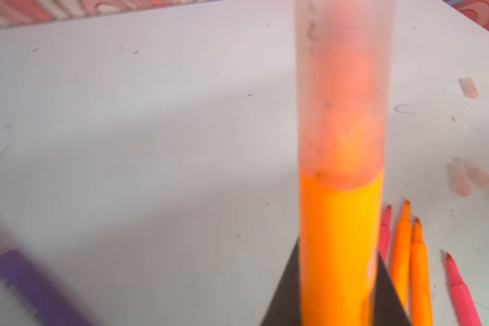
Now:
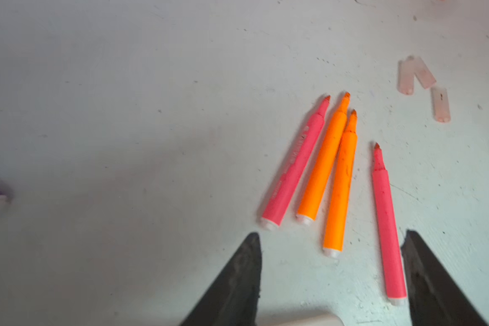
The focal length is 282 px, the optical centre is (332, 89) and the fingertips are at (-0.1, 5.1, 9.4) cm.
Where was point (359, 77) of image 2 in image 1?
[414, 182]
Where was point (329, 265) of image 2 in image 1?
out of view
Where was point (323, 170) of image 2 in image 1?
[400, 290]
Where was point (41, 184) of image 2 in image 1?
out of view
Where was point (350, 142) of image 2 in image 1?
[421, 254]
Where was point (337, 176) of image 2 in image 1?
[415, 296]
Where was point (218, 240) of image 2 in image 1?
out of view
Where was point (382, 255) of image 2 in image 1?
out of view
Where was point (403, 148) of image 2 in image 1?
[476, 256]
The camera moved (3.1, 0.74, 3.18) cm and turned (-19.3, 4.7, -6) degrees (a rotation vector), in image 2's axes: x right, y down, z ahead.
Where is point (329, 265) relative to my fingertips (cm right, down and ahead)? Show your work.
In image 1: out of view, so can't triangulate
Estimated depth ~ 22.6 cm
Right of the camera ~ -0.2 cm
Down from the camera ~ 13.2 cm
From the fingertips = (right, down, depth) - fingertips = (-0.2, 13.2, 22.6) - (-0.1, 5.1, 9.4) = (-0.1, 8.1, 13.2) cm
Between the fingers? no
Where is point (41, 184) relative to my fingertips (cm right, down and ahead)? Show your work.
In image 1: out of view, so can't triangulate
Estimated depth ~ 18.8 cm
Right of the camera ~ -19.5 cm
Down from the camera ~ 5.9 cm
From the fingertips = (right, down, depth) - fingertips = (-19.5, 5.9, 18.8) - (-0.1, 5.1, 9.4) = (-19.4, 0.8, 9.4) cm
Between the fingers? no
